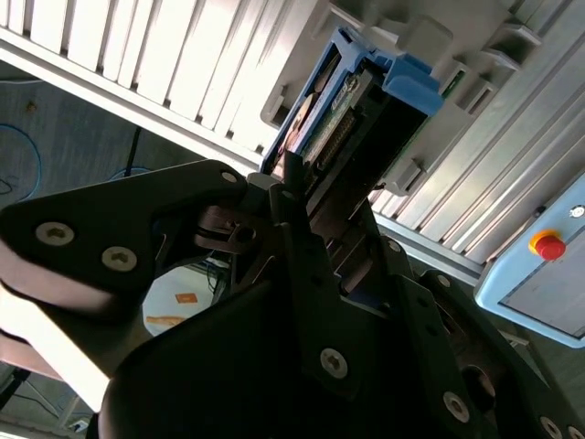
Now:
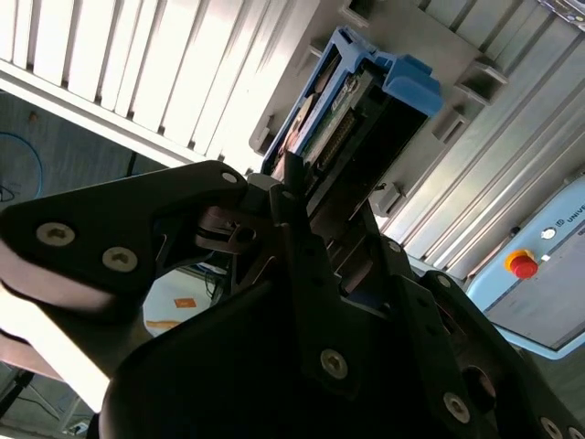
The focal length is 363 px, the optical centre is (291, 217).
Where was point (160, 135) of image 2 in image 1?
[165, 108]
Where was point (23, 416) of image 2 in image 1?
[21, 413]
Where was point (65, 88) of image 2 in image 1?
[64, 56]
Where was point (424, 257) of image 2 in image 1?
[442, 240]
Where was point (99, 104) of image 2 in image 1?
[100, 74]
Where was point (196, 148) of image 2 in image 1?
[203, 122]
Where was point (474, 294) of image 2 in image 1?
[496, 278]
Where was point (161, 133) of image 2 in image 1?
[166, 106]
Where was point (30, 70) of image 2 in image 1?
[27, 37]
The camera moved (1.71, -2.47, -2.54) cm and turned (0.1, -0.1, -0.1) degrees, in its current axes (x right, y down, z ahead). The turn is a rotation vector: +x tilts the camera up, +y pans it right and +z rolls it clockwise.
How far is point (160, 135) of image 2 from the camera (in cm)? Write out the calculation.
Match in image 1: (165, 108)
Lens distortion: small
Without the rotation = (165, 108) rotated by (-0.1, 0.1, 0.1) degrees = (166, 109)
Parallax in y = 109 - 135 = -26 px
Pixels from centre = 109 - 217 = -108 px
Depth = (focal length * move down - pixels from centre * move ahead) / parallax = (363 * (-2.47) - (-108) * (-2.54)) / (-26) = (-896.61 - 274.32) / (-26) = -1170.93 / (-26) = 45.0 cm
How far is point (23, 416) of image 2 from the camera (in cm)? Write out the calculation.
Match in image 1: (21, 413)
Lens distortion: small
Without the rotation = (21, 413) rotated by (-0.1, 0.1, 0.1) degrees = (21, 413)
Parallax in y = 413 - 416 = -3 px, too small to triangulate
Depth by eye ≈ 217.8 cm
